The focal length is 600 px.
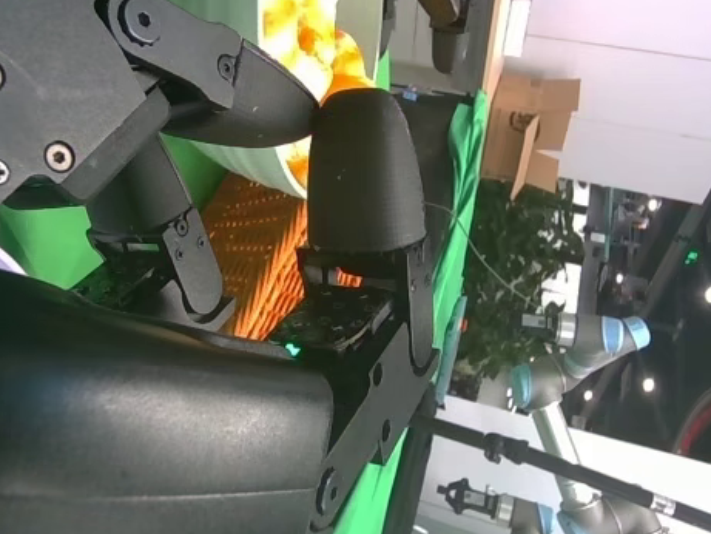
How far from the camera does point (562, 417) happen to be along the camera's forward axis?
5.715 ft

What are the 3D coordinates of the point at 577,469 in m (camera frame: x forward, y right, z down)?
(0.935, 0.340, 0.310)

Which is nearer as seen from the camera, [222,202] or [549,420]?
[222,202]

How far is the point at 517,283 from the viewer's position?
14.546ft

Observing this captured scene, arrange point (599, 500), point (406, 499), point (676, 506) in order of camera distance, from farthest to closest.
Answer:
point (599, 500) → point (406, 499) → point (676, 506)

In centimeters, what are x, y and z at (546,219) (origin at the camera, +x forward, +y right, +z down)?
(443.0, 140.5, -34.9)

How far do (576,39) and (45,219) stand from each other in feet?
8.500

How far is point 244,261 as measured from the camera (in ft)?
1.124

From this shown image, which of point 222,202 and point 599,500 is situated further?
point 599,500

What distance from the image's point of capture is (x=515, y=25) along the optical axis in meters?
2.308

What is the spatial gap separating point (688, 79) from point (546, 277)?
2130 mm

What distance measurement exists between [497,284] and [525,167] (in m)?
1.985

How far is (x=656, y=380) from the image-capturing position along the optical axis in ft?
18.255

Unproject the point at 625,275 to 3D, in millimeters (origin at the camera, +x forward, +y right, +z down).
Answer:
(5524, 2465, 75)

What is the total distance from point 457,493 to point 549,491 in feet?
1.995

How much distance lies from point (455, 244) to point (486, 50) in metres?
1.206

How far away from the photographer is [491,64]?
6.865 feet

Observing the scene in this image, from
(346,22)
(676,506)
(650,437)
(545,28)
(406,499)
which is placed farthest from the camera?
(650,437)

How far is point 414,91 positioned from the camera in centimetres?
142.6

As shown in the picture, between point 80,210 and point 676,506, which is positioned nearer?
point 80,210

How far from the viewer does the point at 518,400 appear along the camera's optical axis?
5.752 feet

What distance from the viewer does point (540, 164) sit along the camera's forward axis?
8.718ft

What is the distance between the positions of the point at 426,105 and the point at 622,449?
1.394 metres
